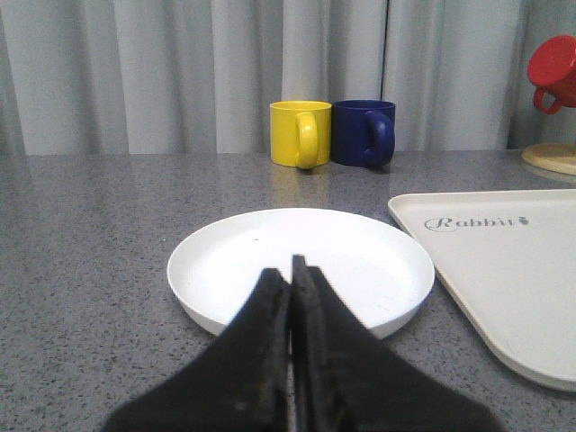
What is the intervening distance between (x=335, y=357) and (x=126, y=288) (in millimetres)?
275

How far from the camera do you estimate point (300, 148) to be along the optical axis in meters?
0.565

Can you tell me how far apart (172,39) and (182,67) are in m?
0.043

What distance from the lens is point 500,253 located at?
13.99 inches

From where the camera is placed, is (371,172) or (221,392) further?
(371,172)

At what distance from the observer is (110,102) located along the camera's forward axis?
68.4 centimetres

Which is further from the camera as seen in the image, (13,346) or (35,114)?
(35,114)

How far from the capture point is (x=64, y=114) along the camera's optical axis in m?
0.669

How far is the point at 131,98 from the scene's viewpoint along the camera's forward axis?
662mm

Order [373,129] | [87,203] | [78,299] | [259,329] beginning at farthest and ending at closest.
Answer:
[373,129], [87,203], [78,299], [259,329]

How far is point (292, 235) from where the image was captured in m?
0.391

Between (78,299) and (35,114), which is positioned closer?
(78,299)

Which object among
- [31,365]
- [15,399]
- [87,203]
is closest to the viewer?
[15,399]

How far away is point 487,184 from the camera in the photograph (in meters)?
0.534

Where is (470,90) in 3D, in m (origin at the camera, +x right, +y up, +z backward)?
(0.274, 0.160, -0.672)

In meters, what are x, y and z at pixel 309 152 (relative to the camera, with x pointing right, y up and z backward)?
(0.026, 0.056, -0.564)

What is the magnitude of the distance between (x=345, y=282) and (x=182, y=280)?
0.375 ft

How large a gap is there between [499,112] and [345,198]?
34.7 centimetres

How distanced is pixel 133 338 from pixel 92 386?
1.55 inches

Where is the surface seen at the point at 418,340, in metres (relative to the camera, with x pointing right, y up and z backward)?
(0.076, -0.084, -0.259)

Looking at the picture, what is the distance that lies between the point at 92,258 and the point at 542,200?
1.432 feet

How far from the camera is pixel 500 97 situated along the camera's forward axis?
67.3 centimetres

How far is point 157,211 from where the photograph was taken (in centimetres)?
46.1
